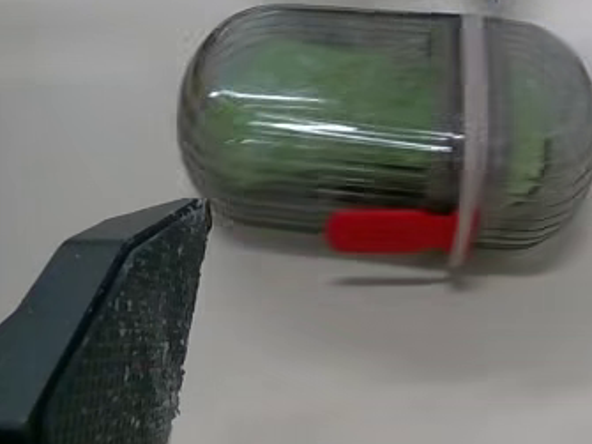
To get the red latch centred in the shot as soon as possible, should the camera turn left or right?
right
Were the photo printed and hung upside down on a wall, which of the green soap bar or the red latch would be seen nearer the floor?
the green soap bar
